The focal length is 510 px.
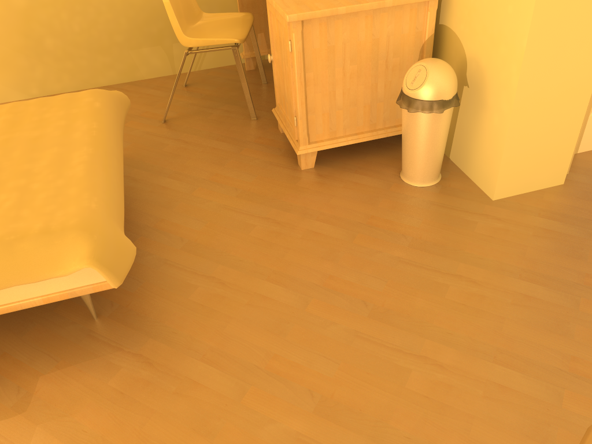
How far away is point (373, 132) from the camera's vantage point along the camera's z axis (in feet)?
7.91

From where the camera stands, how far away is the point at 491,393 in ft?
4.74

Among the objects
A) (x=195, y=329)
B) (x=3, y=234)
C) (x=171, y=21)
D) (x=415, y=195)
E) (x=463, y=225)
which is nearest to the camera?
(x=3, y=234)

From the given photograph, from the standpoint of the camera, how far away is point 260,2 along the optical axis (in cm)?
320

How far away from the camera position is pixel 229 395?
4.91 feet

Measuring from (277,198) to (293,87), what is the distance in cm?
49

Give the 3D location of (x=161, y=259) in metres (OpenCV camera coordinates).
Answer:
(-0.52, 0.14, 1.99)

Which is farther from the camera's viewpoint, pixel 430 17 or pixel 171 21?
pixel 171 21

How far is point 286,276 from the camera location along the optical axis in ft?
6.13

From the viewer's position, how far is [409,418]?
1.40 m

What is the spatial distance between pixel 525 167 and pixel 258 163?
119cm

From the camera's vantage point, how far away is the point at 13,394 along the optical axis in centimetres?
154

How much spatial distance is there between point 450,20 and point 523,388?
1.50m

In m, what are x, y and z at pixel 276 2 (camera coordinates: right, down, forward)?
(-0.08, -0.91, 2.12)

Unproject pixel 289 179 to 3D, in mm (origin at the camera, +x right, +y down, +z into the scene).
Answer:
(-31, -197, 2373)

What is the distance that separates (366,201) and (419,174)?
27 cm

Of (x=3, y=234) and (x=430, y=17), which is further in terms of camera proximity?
(x=430, y=17)

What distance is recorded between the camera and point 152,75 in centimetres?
344

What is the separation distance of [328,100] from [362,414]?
1.37 meters

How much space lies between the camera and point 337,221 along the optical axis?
82.8 inches

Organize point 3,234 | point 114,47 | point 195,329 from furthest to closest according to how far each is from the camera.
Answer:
point 114,47
point 195,329
point 3,234

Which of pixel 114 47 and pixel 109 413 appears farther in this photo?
pixel 114 47

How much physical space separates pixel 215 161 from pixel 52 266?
1.20 m
